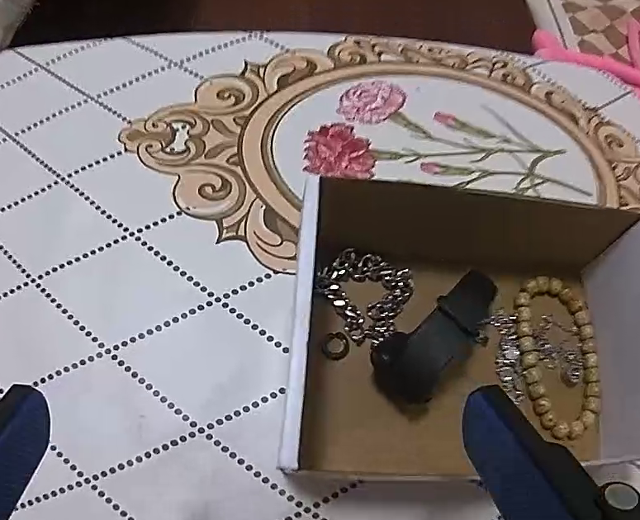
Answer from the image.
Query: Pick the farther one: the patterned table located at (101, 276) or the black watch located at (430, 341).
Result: patterned table
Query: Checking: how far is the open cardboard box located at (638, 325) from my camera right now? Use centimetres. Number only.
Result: 22.1
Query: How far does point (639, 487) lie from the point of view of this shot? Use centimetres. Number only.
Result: 23.1
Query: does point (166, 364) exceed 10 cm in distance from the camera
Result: yes
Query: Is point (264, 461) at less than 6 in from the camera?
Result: no
